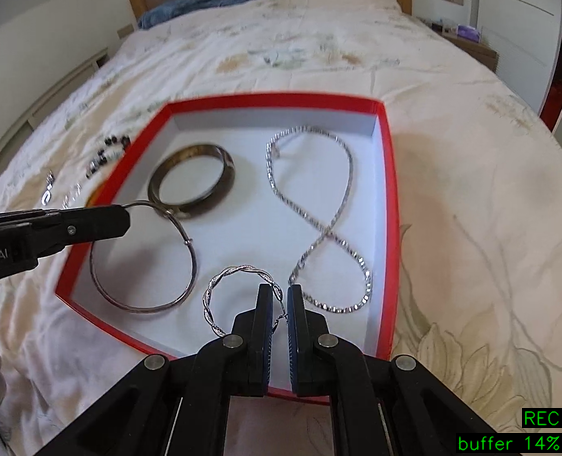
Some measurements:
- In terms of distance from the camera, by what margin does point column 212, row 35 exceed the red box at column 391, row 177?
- approximately 46.1 centimetres
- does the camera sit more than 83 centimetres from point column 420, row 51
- no
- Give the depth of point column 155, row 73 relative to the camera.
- approximately 43.5 centimetres
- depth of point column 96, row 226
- approximately 11.1 centimetres
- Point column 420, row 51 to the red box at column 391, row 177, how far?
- approximately 43.8 centimetres
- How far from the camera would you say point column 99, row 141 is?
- approximately 30.4 centimetres
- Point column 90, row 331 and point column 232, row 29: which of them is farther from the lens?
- point column 232, row 29
